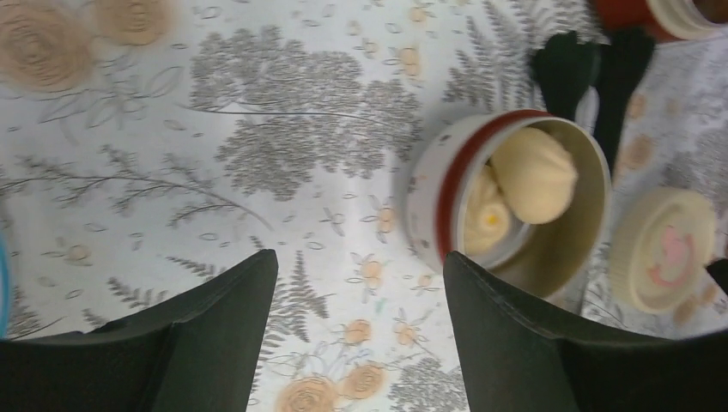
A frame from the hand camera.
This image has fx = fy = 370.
Prompt: If the cream lid at 663,239 stays put, does the food at 534,169 need a nudge closer to the camera or farther from the camera to meet it?
Response: farther

Prompt: From the camera's view, does the gripper sit left or right of the food at 534,169?
Response: left

Prompt: Looking at this shot, is the cream lid at 663,239 on the right side of the fingertips? Yes or no?
Response: Yes

Prompt: which direction does the cream-lidded bowl at 539,257 need to be dragged to reach the cream lid at 663,239, right or left?
Response: right

Prompt: Ignoring left and right, is the food at 534,169 up or down from the cream-lidded bowl at 539,257 in the picture?
Response: up

